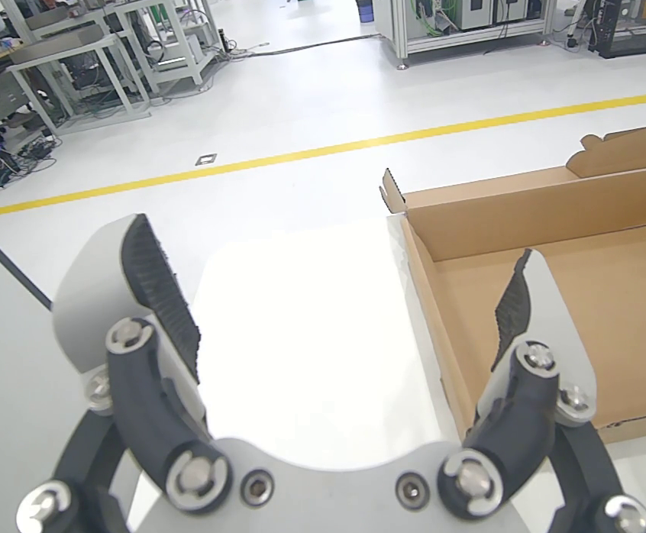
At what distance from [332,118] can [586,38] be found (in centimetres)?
208.6

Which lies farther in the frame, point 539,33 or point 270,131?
point 539,33

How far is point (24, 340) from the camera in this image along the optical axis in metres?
0.513

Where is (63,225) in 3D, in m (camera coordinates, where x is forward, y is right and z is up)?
(2.018, -1.450, 0.226)

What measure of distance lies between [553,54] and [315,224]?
229.3 cm

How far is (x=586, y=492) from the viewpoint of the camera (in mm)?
69

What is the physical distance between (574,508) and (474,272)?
1.082 ft

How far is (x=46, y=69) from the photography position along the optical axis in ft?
10.226

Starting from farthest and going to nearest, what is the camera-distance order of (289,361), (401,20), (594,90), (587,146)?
(401,20) > (594,90) > (587,146) > (289,361)

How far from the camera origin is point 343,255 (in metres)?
0.440

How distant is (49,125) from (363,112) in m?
2.851

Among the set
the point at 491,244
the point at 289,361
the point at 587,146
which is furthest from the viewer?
the point at 587,146

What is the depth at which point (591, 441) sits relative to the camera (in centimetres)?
7.6

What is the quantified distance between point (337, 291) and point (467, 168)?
5.052 ft

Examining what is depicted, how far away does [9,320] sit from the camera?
1.621 ft

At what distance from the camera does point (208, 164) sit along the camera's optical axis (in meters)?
2.210

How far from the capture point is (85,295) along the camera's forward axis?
8.7cm

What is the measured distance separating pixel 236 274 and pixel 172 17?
11.230ft

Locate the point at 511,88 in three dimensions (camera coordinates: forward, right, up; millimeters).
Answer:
(2155, 1191, 1118)

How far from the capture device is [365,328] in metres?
0.366

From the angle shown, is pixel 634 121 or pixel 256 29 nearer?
pixel 634 121

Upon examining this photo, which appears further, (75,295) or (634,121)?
(634,121)

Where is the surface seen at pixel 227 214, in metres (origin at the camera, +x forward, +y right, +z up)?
(1.801, -0.473, 0.255)
